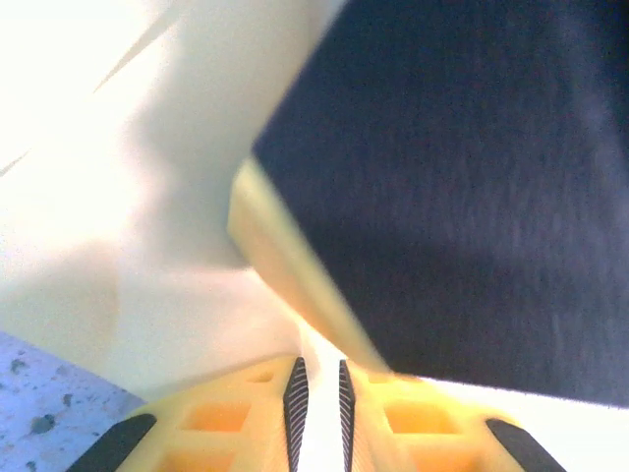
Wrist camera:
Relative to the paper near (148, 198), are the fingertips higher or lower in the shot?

lower

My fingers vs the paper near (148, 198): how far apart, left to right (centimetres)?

3.3 to the left

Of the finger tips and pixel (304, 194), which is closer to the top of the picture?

pixel (304, 194)

